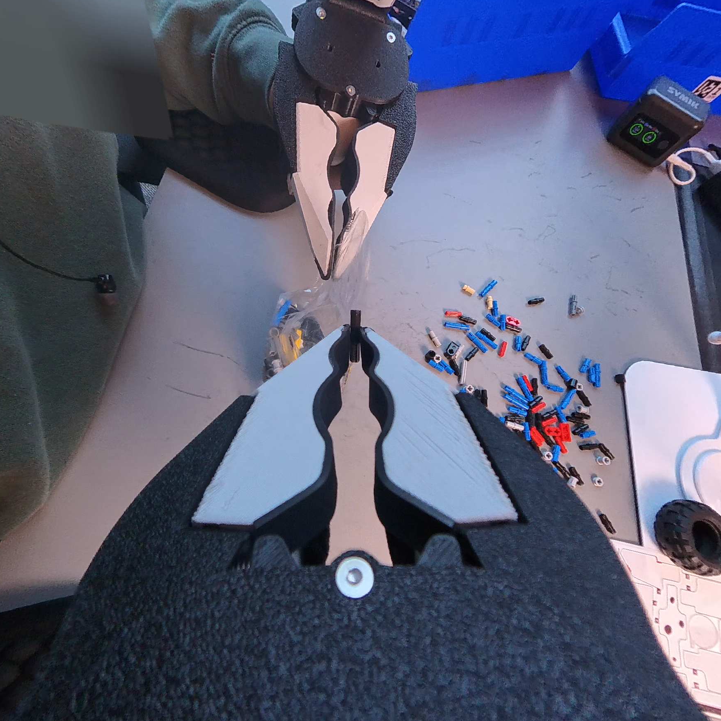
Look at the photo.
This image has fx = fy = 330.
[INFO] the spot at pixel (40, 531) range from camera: 22.9cm
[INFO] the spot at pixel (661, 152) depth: 40.7cm
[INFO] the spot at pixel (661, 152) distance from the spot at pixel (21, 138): 60.9cm
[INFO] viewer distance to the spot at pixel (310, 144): 20.5cm
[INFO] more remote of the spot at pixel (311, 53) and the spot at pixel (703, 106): the spot at pixel (703, 106)
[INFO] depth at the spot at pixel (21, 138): 18.8cm
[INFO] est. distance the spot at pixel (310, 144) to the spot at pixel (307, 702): 24.1cm
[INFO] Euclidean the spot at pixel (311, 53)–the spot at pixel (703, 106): 46.4cm
